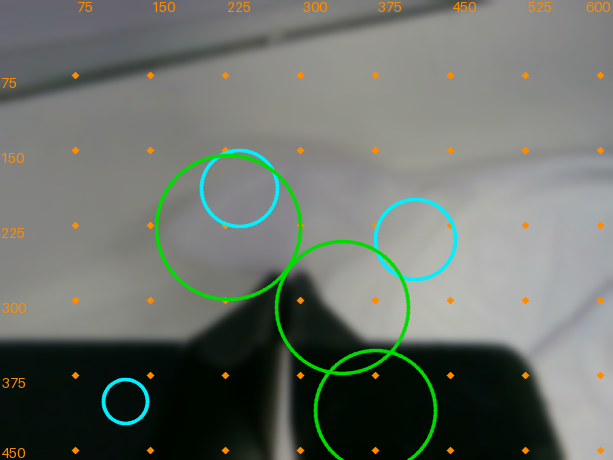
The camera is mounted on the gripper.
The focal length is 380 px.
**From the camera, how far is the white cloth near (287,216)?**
0.239 m

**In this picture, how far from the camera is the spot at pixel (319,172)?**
0.248 m

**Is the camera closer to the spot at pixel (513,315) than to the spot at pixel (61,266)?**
No

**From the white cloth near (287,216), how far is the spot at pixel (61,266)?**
0.131 m

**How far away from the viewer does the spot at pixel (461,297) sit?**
0.280 m

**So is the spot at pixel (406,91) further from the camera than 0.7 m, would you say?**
No

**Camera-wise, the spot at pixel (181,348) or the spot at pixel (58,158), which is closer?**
The spot at pixel (181,348)

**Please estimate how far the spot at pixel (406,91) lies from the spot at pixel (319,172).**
0.101 m

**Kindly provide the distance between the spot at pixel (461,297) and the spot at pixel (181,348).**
0.280 m

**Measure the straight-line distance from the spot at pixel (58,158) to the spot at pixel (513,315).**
0.334 m

